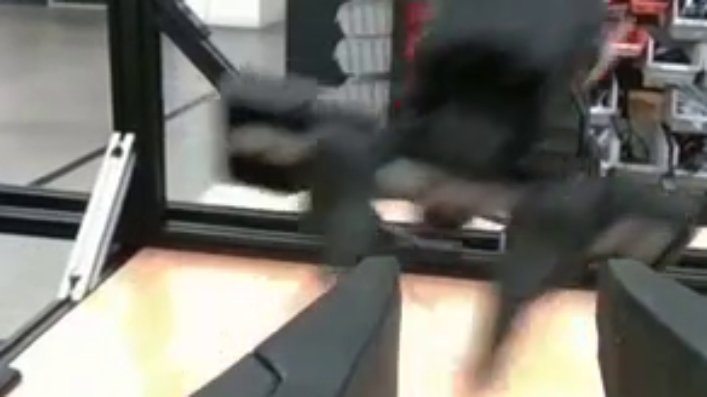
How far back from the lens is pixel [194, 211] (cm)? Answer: Somewhere near 78.3cm.
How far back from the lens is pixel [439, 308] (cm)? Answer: Somewhere near 63.7cm.
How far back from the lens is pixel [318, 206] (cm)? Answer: Somewhere near 28.4cm.
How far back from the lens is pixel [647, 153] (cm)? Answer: Somewhere near 227.4cm.
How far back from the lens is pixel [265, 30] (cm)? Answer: Somewhere near 489.4cm.
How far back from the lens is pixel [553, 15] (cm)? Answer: Somewhere near 25.7cm.
